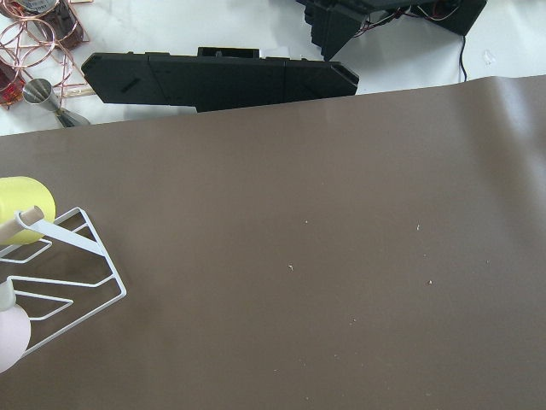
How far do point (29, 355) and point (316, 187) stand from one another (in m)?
0.413

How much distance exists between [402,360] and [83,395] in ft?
1.250

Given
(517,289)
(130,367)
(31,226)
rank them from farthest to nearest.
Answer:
(517,289), (130,367), (31,226)

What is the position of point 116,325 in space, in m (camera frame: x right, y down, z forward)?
(-0.192, 0.145, 0.486)

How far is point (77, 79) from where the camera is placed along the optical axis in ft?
2.244

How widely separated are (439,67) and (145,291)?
0.616m

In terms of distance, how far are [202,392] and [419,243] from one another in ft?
1.073

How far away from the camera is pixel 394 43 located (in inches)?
28.31

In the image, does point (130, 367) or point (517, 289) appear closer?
point (130, 367)

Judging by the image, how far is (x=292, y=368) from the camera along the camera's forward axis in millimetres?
476

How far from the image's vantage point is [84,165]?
540mm

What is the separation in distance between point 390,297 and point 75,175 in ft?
1.459

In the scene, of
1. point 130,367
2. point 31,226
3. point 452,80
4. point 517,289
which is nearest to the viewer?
point 31,226

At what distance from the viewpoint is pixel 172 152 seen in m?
0.547

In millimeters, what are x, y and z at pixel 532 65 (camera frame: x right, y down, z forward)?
(467, -255, 710)

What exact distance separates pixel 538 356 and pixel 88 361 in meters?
0.547

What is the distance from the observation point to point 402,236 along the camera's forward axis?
521 millimetres

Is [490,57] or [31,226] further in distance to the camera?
[490,57]

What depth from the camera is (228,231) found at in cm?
51.9

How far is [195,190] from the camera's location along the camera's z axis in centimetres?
53.4

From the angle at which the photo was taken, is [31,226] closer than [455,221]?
Yes

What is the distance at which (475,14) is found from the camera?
66.5 centimetres

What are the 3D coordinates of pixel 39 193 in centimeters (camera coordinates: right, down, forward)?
(-24.9, -1.5, 42.3)
